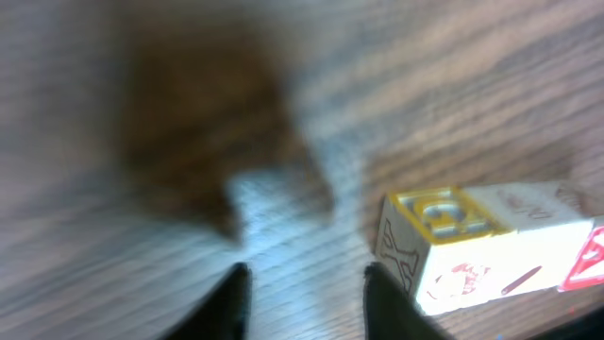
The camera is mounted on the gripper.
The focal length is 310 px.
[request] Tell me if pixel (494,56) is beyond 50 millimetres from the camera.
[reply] Yes
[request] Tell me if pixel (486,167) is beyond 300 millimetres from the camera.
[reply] No
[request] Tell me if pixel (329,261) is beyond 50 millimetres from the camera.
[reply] Yes
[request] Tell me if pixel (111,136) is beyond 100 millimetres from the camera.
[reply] No
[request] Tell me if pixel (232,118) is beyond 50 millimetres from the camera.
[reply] Yes
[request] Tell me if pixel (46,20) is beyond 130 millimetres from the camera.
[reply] No
